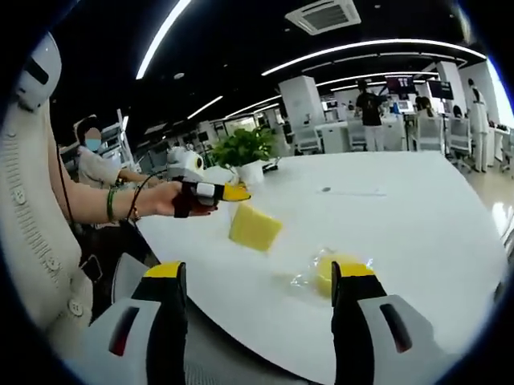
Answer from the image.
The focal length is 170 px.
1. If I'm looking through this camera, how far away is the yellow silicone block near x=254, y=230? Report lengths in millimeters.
Looks like 302 mm.
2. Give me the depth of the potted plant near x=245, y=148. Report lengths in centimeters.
About 85.2 cm.
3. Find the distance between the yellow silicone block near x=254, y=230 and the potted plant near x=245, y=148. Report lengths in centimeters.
That's roughly 62.3 cm.
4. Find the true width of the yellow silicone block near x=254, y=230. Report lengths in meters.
Probably around 0.083 m.
